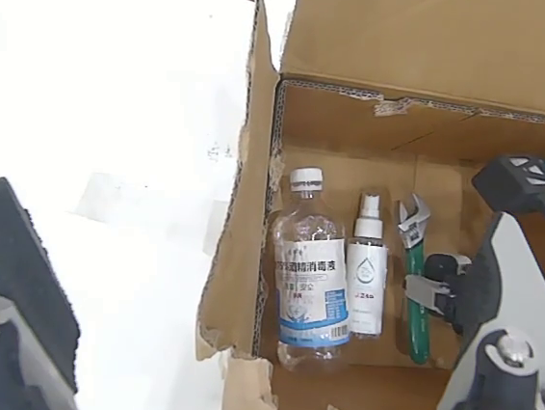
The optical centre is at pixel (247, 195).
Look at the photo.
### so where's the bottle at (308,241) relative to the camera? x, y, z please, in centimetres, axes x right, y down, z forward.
(4.4, 4.0, 39.6)

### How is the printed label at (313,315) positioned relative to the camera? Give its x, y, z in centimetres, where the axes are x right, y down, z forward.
(4.8, 10.2, 39.0)

